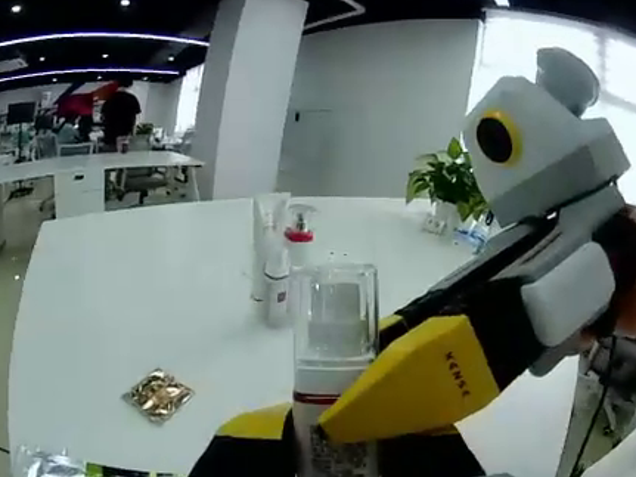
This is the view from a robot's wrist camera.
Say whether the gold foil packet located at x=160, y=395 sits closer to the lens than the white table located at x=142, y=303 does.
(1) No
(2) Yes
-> (2)
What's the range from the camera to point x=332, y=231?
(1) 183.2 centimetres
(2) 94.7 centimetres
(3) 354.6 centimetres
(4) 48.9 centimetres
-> (2)
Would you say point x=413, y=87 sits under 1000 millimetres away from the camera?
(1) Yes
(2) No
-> (2)
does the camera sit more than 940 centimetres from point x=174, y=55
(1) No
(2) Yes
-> (1)
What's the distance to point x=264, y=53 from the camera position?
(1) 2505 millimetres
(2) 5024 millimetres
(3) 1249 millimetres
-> (1)
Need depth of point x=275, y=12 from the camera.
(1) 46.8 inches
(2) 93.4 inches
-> (2)
